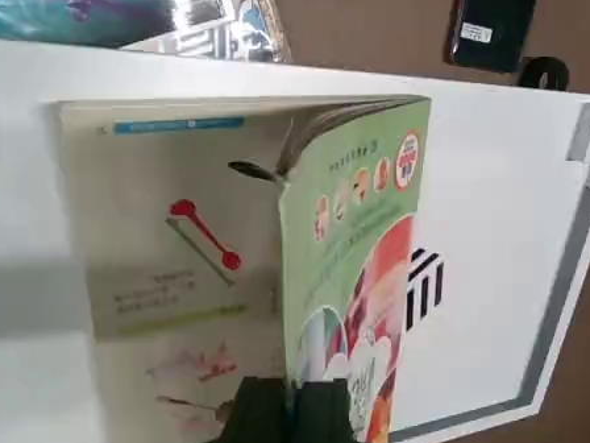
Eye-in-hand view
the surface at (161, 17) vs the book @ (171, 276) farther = surface at (161, 17)
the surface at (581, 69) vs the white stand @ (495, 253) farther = surface at (581, 69)
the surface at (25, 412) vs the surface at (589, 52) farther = surface at (589, 52)
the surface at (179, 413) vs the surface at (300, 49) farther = surface at (300, 49)
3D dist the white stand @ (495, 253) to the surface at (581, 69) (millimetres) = 243
